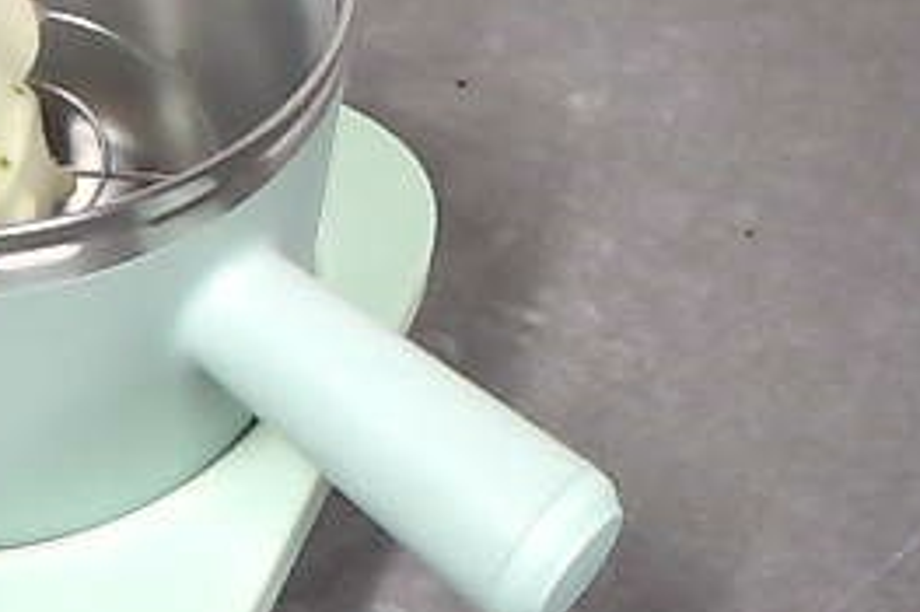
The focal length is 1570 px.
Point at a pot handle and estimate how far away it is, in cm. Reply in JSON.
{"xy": [463, 477], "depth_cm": 25.8}
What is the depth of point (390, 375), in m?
0.269
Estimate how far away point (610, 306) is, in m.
0.448
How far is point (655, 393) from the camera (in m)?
0.429
